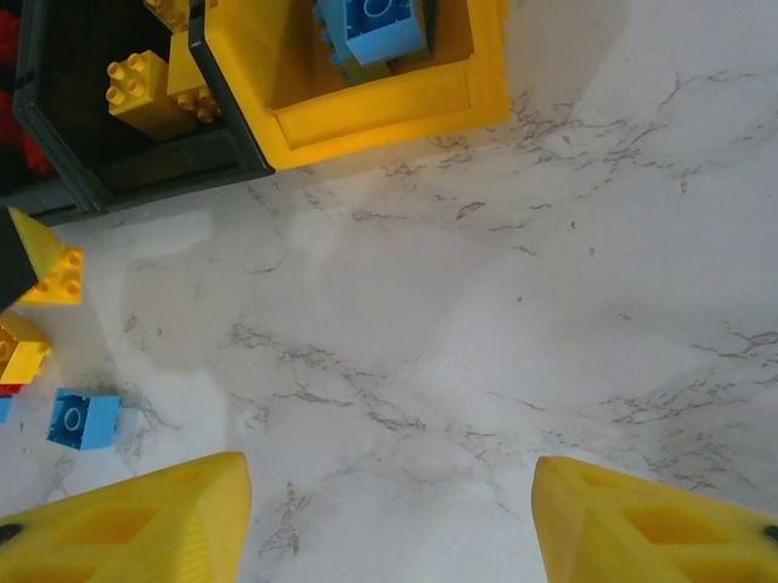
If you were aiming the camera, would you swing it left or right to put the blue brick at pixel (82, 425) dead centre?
Left
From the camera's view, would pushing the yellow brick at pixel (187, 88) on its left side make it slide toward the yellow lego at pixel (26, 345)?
No
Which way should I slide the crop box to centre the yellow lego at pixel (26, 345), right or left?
Left
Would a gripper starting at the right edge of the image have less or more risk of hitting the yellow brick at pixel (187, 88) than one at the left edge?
Less
